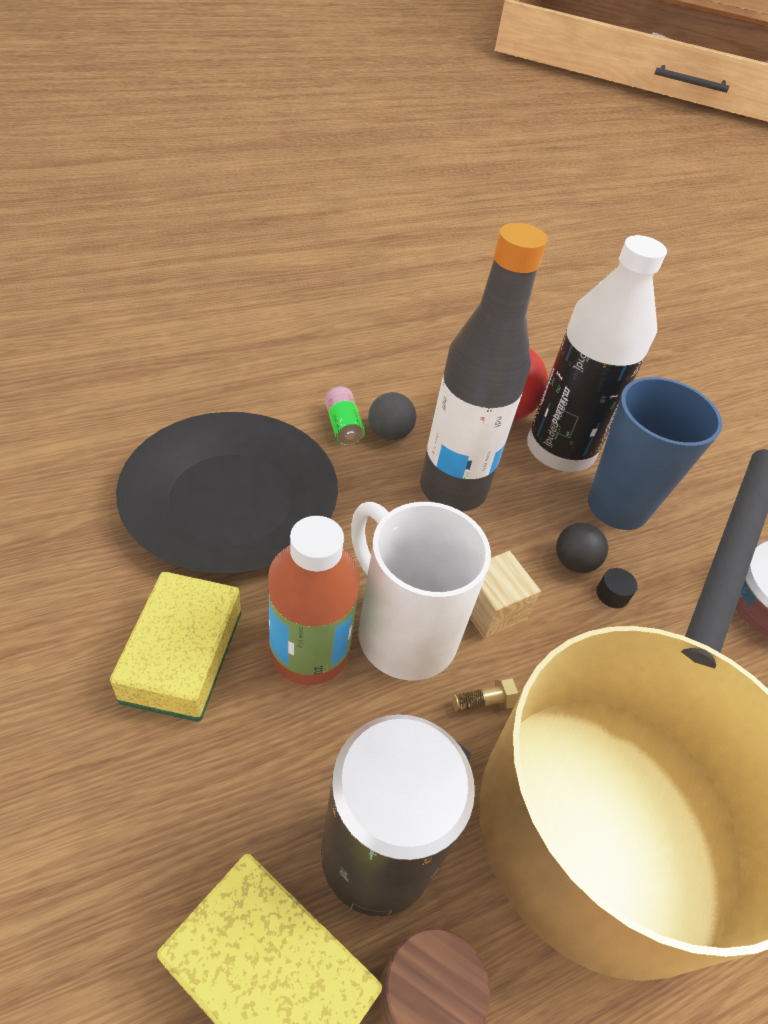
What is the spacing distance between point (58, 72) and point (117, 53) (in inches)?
4.87

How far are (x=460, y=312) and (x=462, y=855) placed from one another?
563mm

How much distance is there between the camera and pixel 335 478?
0.582m

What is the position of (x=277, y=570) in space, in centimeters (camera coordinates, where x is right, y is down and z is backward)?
(-6.3, 3.5, -42.2)

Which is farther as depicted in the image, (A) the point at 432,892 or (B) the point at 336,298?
(B) the point at 336,298

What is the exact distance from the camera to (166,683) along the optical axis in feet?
1.432

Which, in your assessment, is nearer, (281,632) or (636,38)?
(281,632)

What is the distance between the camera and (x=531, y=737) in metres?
0.472

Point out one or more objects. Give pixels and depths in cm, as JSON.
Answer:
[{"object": "ball", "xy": [392, 416], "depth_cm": 61.4}]

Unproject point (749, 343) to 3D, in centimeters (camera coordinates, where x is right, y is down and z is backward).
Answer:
(41.8, -19.3, -81.6)

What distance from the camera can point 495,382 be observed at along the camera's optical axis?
1.624 feet

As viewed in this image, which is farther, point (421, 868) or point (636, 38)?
point (636, 38)

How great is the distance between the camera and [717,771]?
18.13 inches

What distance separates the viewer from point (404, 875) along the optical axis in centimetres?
32.8

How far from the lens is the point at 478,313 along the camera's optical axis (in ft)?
1.587

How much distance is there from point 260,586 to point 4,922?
0.247 m

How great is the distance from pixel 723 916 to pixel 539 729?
0.143 metres

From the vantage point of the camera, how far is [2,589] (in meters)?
0.503
